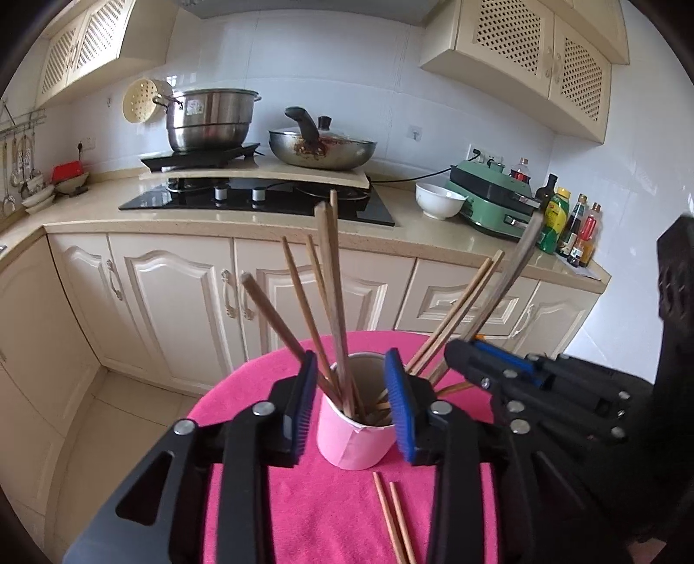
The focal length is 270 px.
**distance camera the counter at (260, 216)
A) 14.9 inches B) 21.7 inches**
B

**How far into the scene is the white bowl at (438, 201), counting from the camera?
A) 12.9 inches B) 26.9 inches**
B

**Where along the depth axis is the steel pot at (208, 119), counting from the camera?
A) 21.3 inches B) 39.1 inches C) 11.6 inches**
A

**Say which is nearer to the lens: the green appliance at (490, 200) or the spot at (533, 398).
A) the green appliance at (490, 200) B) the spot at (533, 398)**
B

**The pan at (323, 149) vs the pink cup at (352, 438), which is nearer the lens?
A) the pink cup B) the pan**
A

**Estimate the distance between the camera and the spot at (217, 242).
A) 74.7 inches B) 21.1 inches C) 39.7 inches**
B

